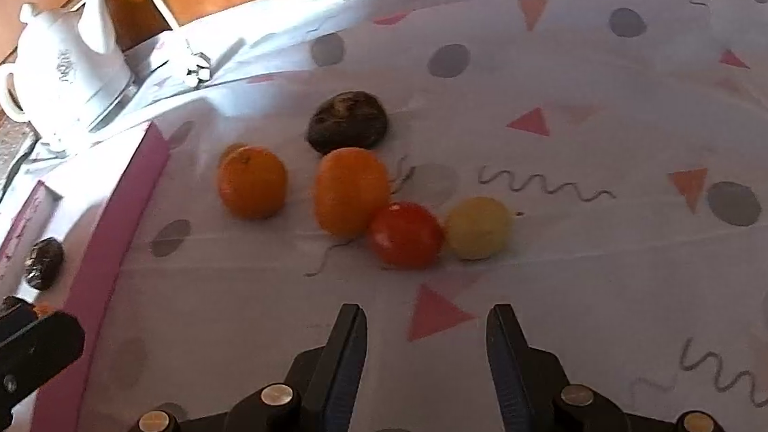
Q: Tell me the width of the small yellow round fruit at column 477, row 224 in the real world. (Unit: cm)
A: ~2.7 cm
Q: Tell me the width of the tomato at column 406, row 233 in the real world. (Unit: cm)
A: ~3.0 cm
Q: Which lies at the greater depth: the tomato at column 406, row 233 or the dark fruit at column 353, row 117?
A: the dark fruit
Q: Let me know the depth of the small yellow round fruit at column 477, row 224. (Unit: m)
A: ~0.166 m
